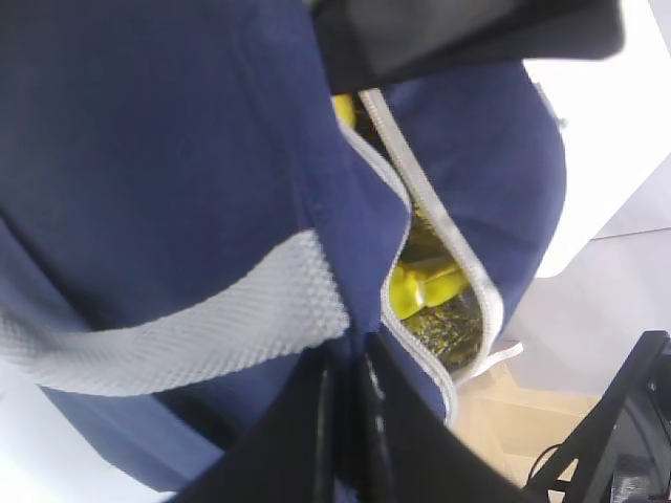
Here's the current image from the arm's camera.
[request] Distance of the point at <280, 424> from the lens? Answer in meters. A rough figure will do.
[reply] The point at <280, 424> sits about 0.08 m away.
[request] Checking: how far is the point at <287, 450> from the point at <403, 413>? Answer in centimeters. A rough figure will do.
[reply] Looks like 2 cm.
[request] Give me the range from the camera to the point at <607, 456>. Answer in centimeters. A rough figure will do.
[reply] Approximately 51 cm.
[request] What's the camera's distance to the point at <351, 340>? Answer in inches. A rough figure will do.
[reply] That's 4 in.
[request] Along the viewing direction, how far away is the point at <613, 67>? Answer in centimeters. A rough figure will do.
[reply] It's about 59 cm away.
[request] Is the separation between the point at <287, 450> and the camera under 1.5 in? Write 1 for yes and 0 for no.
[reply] 0
